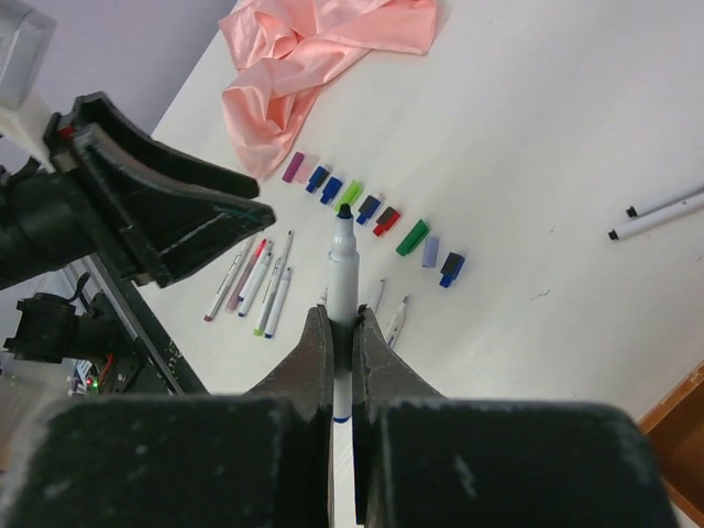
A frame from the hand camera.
- From this vantage point, how far off is the point at (x=88, y=117)?
A. 25.0 cm
B. 12.3 cm
- A.
- The point at (x=315, y=375) and the point at (x=585, y=333): which is further from the camera?
A. the point at (x=585, y=333)
B. the point at (x=315, y=375)
- A.
- Tell me the distance from the camera to the point at (x=393, y=143).
A. 85.4 cm
B. 49.5 cm
C. 147.3 cm
D. 254.2 cm
- B.
